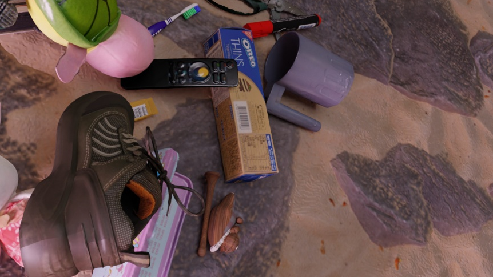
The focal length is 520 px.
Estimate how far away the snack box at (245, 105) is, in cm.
71.4
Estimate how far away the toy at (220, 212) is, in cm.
64.9
